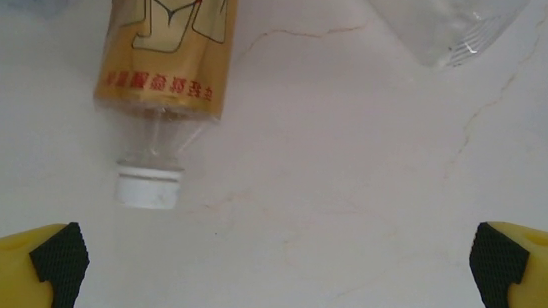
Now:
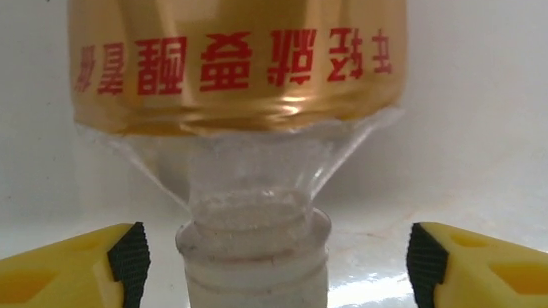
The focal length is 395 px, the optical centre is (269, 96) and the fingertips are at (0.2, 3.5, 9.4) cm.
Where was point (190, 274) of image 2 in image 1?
[119, 172]
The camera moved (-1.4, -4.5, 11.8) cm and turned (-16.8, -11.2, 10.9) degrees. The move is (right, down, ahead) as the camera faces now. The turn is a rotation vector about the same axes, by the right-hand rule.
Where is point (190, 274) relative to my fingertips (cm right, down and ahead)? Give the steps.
Same point in image 1: (119, 172)
Lens distortion: small
With the camera's turn undone = (119, 172) rotated by (16.8, 11.2, -10.9) degrees = (209, 73)
Shift in y = 73 - 274 = -201 px
Pixels from centre = 73 - 96 = -23 px
Depth = (focal length * move down - pixels from centre * move ahead) / shift = (395 * (-4.5) - (-23) * 11.8) / (-201) = (-1777.5 - (-271.4)) / (-201) = -1506.1 / (-201) = 7.5 cm
Right of the camera = (x - centre x) * depth / focal length = (190 - 269) * 7.5 / 395 = -1.5 cm
Down from the camera = (y - centre y) * depth / focal length = (274 - 96) * 7.5 / 395 = 3.4 cm
Offset = (right, down, depth) - fingertips = (-1.5, 3.4, 7.5) - (0.2, 3.5, 9.4) = (-1.7, -0.1, -1.9) cm
Between the fingers? yes
